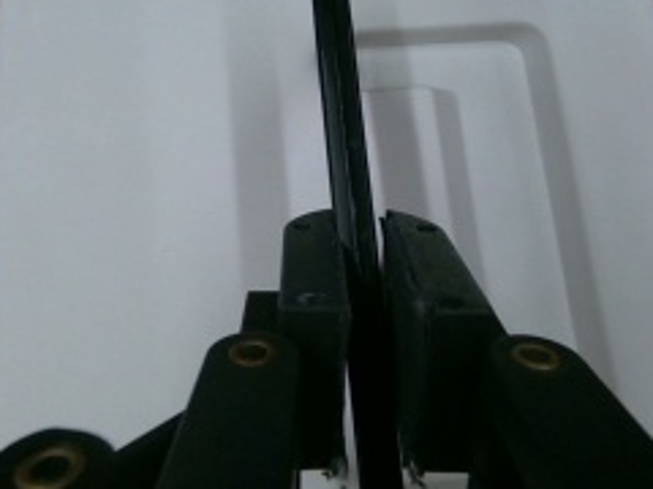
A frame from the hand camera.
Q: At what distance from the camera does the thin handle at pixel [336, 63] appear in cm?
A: ~11 centimetres
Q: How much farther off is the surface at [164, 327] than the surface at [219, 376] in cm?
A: ~8 centimetres
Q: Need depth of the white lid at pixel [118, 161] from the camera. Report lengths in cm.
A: ~16 centimetres
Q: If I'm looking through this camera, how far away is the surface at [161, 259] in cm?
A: ~16 centimetres
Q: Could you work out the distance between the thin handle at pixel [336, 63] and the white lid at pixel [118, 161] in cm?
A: ~8 centimetres
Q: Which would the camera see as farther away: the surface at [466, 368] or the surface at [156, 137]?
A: The surface at [156, 137]
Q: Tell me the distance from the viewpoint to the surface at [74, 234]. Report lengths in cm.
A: ~15 centimetres
